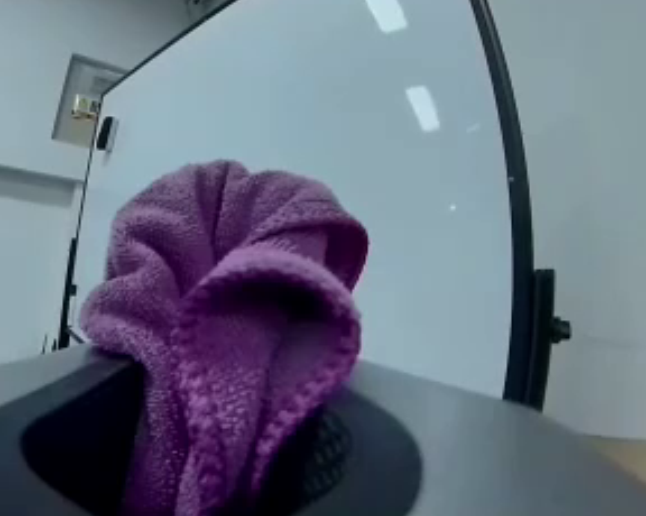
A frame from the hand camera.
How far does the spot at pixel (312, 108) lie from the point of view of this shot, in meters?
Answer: It's 0.501 m away.
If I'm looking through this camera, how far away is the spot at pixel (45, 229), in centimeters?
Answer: Close to 144.7 cm.
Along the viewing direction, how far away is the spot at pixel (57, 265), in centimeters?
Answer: 152.3 cm, roughly.
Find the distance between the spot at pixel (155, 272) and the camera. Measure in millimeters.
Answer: The camera is 86 mm from the spot at pixel (155, 272).
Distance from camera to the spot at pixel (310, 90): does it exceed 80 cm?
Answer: No
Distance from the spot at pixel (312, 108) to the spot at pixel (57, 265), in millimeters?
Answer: Around 1790 mm, point to point.
